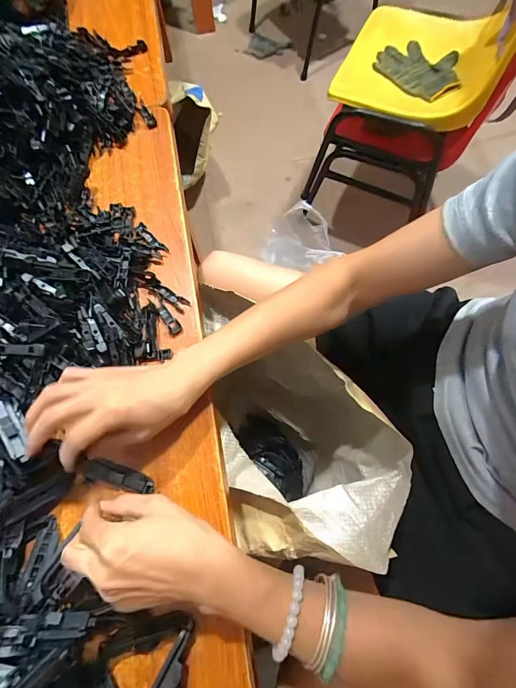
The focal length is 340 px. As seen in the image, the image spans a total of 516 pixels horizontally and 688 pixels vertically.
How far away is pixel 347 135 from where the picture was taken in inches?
32.70

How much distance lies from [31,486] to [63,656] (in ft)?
0.43

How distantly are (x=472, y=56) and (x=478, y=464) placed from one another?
995mm

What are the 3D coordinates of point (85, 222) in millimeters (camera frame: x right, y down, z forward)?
(-202, -142, 402)

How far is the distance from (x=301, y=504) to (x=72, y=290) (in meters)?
0.37

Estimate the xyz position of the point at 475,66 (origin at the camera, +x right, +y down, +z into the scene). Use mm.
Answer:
(514, -656, 814)

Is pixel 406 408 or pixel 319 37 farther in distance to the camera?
pixel 319 37

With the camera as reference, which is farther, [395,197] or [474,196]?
[395,197]

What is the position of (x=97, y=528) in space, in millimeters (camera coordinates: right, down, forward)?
(-116, 133, 249)

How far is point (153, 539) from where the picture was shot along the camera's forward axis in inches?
9.58

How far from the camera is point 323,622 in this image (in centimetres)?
24.6

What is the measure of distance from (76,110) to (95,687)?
24.11 inches

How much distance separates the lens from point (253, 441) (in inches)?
29.25

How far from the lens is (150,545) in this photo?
9.47 inches

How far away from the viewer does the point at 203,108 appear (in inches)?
37.25

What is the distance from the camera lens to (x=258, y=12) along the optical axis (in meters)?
1.54

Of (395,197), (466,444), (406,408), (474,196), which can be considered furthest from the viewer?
(395,197)

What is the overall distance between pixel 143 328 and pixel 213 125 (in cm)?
125.9

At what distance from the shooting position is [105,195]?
0.45 meters

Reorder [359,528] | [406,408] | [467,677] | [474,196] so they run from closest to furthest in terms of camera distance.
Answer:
[467,677] < [474,196] < [359,528] < [406,408]

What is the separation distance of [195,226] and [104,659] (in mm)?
1081

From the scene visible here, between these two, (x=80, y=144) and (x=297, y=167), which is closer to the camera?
(x=80, y=144)

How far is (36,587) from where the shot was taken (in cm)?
29.4
